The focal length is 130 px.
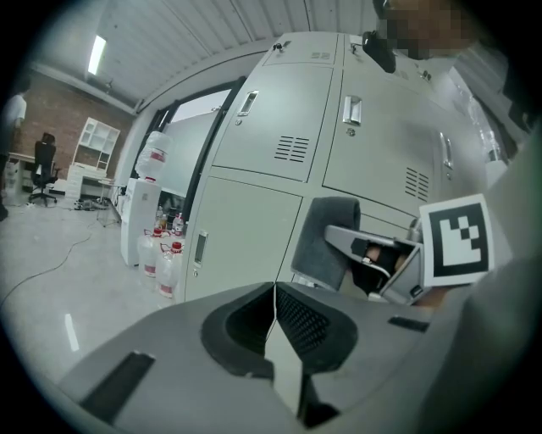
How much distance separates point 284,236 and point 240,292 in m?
0.170

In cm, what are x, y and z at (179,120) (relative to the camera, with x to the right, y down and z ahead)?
(-161.6, -169.3, 163.9)

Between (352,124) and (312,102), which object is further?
(312,102)

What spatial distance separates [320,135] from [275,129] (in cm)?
10.7

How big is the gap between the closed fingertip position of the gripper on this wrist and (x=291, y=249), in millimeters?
136

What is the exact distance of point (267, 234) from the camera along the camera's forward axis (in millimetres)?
259

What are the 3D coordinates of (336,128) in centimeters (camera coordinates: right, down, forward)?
(14.2, -19.5, 23.0)

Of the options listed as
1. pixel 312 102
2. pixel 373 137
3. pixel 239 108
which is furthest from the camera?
pixel 239 108

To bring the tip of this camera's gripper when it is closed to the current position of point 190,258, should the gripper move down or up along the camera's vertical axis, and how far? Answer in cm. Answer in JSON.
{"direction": "down", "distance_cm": 6.5}

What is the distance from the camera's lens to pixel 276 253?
0.250 metres

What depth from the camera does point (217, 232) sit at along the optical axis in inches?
11.69

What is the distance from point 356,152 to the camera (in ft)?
0.710

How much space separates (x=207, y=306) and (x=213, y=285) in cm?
28.3

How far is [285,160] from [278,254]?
0.197 meters

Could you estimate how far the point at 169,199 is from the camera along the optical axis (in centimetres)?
159.3

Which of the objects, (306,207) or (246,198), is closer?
(306,207)

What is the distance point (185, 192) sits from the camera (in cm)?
140.8

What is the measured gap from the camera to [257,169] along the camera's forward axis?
0.911 feet

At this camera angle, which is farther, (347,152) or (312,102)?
(312,102)

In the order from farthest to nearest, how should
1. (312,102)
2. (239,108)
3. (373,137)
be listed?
(239,108)
(312,102)
(373,137)

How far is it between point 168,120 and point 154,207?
7.128 ft

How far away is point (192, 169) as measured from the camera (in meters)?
1.378

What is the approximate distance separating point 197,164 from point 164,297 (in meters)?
1.235

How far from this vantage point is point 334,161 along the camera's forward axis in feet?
0.752

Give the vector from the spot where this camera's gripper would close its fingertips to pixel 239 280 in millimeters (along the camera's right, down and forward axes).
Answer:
(-83, 94, 160)

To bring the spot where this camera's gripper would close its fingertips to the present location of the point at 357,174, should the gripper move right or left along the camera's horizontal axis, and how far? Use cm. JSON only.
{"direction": "right", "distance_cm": 15.9}

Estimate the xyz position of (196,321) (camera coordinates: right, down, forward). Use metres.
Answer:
(-0.036, 0.051, 0.046)
